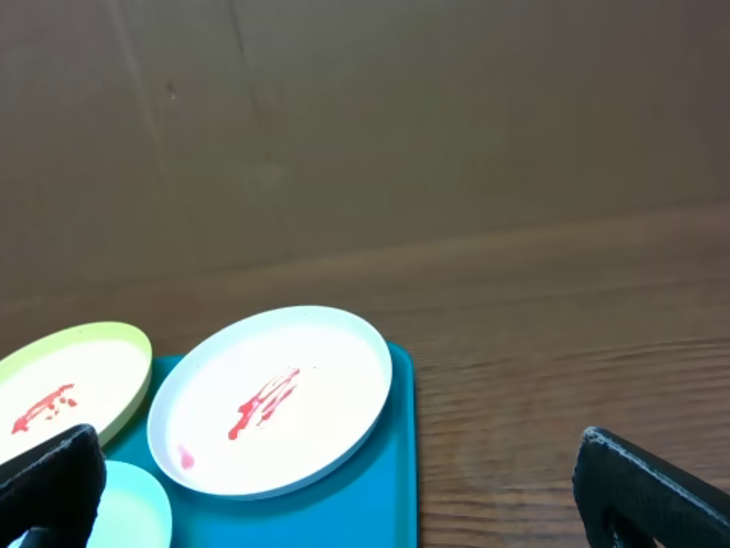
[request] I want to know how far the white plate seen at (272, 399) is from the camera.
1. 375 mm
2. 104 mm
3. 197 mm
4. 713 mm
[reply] 1.
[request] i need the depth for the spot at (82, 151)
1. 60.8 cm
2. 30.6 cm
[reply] 1.
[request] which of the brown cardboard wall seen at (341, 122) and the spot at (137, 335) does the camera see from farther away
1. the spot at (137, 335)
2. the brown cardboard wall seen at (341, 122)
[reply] 2.
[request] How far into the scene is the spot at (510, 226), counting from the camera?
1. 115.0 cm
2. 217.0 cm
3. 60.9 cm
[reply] 3.
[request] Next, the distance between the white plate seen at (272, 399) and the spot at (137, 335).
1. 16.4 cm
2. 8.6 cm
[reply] 1.
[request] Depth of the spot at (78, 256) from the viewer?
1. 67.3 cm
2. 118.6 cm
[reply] 1.
